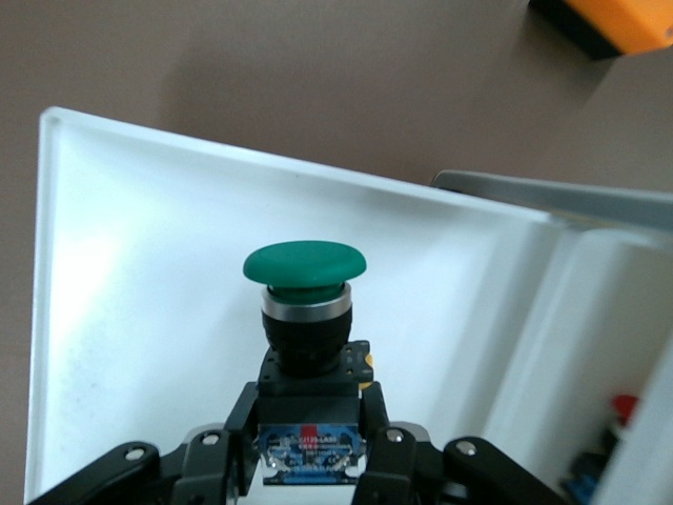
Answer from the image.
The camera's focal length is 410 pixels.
Q1. farther from camera: the button seen at x=306, y=315 than the drawer seen at x=137, y=274?
A1. No

Q2. Distance from camera: which is greater, pixel x=82, y=431 or pixel x=619, y=206? Answer in a sentence.
A2. Depth comparison of pixel x=82, y=431 and pixel x=619, y=206: the farther is pixel x=82, y=431.

Q3. depth from camera for pixel x=442, y=36
Answer in a sentence.
A3. Looking through the camera, pixel x=442, y=36 is about 0.296 metres away.

Q4. Tell me the distance from the viewpoint to pixel x=365, y=91. Answer in a sentence.
A4. The distance from the camera to pixel x=365, y=91 is 0.299 metres.

Q5. Farther one, pixel x=652, y=428 or pixel x=51, y=327? Answer in a sentence.
A5. Between pixel x=652, y=428 and pixel x=51, y=327, the more distant from the lens is pixel x=51, y=327.

